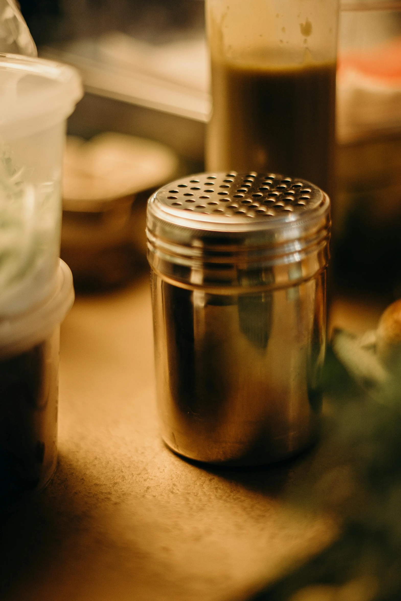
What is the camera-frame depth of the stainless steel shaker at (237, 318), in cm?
45.2
